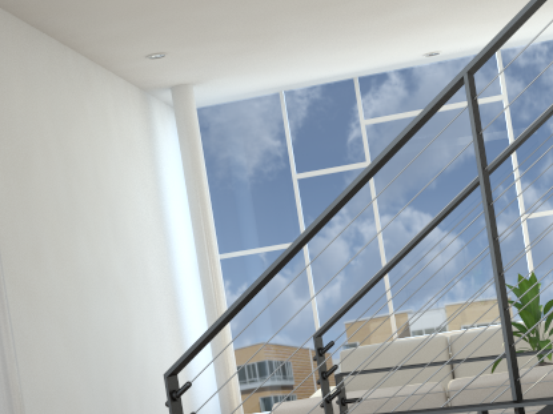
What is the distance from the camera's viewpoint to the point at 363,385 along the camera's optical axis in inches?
269

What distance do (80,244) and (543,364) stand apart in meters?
2.29

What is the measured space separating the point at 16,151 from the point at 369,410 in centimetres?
198

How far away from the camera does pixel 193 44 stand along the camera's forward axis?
6712 millimetres

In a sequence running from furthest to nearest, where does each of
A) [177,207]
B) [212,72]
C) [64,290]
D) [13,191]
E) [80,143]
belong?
[177,207], [212,72], [80,143], [64,290], [13,191]

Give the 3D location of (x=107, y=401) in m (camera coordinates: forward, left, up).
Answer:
(5.83, 0.85, -0.97)

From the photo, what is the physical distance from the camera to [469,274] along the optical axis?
8.60 meters

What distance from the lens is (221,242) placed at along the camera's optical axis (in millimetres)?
8845

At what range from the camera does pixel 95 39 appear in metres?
6.17

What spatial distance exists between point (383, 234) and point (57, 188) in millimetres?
3563

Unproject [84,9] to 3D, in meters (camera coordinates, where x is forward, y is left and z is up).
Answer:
(5.56, 0.90, 0.92)

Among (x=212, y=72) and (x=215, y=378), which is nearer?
(x=212, y=72)

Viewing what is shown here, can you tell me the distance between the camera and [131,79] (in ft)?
24.2

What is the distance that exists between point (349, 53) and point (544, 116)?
4.79 metres

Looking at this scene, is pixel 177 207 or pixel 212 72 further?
pixel 177 207

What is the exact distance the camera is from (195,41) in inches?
262

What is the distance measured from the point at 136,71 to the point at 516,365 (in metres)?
5.20

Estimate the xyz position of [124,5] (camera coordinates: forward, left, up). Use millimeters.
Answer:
(5619, 717, 941)

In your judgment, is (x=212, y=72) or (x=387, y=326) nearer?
(x=212, y=72)

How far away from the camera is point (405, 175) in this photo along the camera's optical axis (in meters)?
8.69

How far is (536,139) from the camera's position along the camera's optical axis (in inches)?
338

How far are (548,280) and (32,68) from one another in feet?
14.5

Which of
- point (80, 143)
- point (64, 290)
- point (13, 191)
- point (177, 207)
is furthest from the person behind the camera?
point (177, 207)
